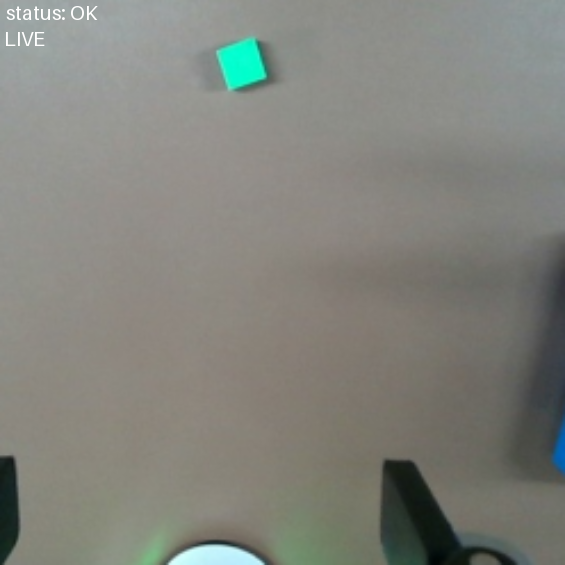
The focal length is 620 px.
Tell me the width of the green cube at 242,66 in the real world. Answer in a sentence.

The width of the green cube at 242,66 is 3.9 cm.

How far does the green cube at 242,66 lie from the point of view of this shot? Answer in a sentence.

Looking through the camera, the green cube at 242,66 is about 54.2 cm away.

